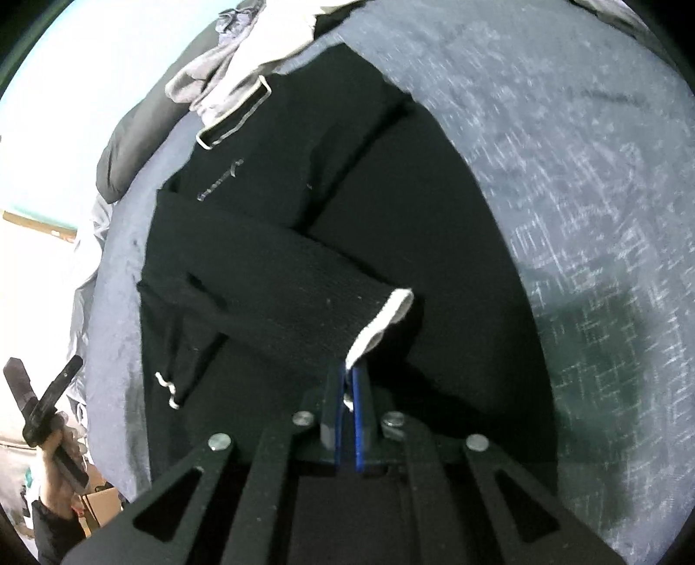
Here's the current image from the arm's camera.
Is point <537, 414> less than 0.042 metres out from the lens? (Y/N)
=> N
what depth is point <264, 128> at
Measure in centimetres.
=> 25.2
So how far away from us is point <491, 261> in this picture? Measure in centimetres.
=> 12.4
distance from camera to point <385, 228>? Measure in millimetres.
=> 160
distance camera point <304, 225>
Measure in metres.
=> 0.194
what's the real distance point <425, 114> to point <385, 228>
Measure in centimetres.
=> 10.5
